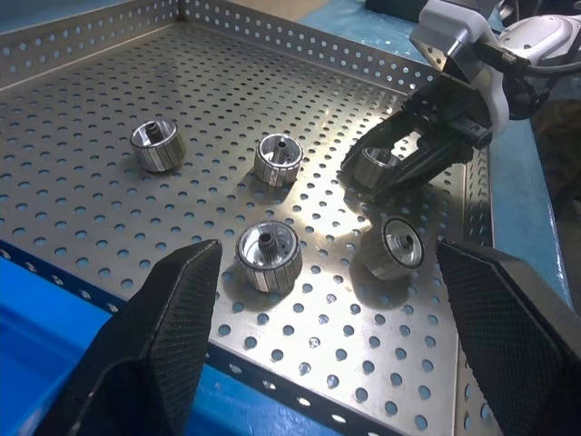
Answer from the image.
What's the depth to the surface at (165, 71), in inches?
It's about 14.5 in away.

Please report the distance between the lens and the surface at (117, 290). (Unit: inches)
It's about 7.5 in away.

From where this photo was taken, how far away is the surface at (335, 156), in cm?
I'd say 31.4 cm.

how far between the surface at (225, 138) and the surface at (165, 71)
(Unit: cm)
Somewhere around 13.3 cm.

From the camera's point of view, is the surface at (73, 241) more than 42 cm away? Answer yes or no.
no

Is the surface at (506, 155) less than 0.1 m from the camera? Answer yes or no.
no

